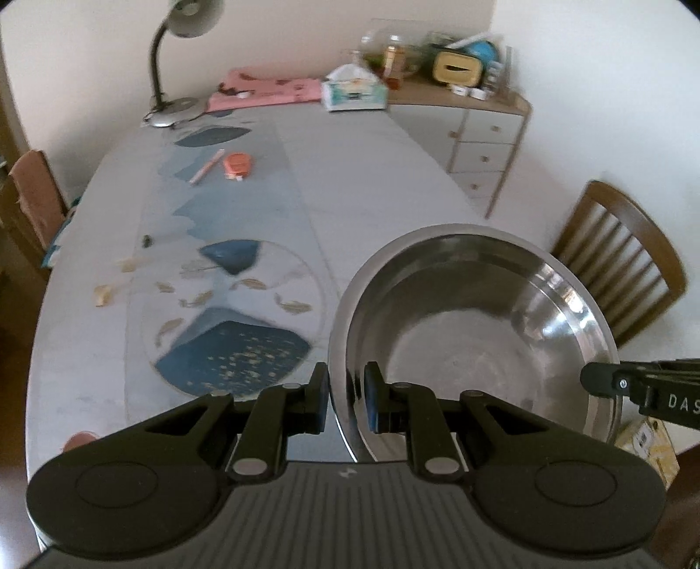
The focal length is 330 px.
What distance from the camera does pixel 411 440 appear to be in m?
0.07

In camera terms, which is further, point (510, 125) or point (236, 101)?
point (510, 125)

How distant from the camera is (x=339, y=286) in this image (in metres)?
0.45

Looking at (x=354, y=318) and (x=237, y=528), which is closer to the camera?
(x=237, y=528)

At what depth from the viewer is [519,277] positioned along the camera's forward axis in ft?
0.66

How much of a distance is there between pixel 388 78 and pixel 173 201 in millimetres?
763

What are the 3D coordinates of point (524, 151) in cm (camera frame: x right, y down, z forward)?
(71.8, -57.0, 109.7)

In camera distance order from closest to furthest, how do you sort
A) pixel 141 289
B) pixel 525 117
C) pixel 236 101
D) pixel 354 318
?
pixel 354 318 → pixel 141 289 → pixel 236 101 → pixel 525 117

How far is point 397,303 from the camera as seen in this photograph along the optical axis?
191 millimetres

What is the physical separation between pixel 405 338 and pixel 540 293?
100 millimetres

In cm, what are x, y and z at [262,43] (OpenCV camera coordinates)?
(-28.7, -84.4, 84.9)

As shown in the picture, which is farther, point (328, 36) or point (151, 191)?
point (328, 36)

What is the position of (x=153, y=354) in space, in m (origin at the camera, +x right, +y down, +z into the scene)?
(-0.246, 0.079, 0.359)

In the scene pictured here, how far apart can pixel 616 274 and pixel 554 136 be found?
0.54m

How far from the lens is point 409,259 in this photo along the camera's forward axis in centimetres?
18.8

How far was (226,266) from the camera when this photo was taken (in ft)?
1.49

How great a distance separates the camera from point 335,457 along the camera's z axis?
0.31 metres

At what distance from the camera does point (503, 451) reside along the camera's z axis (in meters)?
0.06

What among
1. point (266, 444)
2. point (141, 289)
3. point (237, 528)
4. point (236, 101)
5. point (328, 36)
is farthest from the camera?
point (328, 36)

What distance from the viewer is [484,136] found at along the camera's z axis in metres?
1.03

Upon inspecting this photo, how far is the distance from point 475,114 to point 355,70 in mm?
462

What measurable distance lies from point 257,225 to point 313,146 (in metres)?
0.28

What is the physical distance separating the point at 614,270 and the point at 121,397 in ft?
4.16
